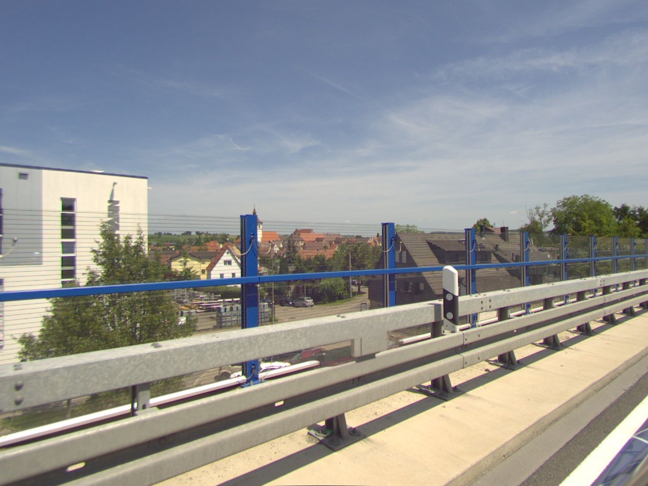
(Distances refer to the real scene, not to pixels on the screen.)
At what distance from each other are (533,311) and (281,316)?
172 ft

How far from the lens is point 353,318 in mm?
53151

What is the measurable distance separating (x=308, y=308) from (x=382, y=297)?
22.0 metres

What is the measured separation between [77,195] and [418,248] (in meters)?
31.8

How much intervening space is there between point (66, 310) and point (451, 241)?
3585 cm

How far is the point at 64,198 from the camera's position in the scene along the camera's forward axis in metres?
35.1

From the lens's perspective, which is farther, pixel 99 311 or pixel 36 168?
pixel 36 168

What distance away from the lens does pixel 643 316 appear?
25.2ft

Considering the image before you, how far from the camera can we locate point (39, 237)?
33907mm

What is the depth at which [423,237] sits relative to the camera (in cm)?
4132

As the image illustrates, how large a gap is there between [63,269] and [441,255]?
1371 inches

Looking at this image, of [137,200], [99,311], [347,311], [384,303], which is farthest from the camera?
[347,311]

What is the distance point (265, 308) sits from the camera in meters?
52.7

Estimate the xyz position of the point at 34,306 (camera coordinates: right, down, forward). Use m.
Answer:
(-24.24, 5.12, 33.69)

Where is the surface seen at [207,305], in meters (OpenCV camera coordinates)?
(-18.15, 9.34, 62.92)

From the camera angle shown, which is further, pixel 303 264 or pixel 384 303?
pixel 303 264

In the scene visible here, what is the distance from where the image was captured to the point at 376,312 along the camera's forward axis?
44.1m

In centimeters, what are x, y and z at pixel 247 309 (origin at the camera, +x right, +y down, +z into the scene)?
(-962, 816, 5107)

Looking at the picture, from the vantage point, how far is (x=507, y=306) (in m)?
33.9

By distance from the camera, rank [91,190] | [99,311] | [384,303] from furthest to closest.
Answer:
[384,303] > [91,190] > [99,311]

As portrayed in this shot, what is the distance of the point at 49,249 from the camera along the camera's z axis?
34.4 metres

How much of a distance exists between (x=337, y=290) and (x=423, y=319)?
1188 inches

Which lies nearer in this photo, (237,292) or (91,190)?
(91,190)
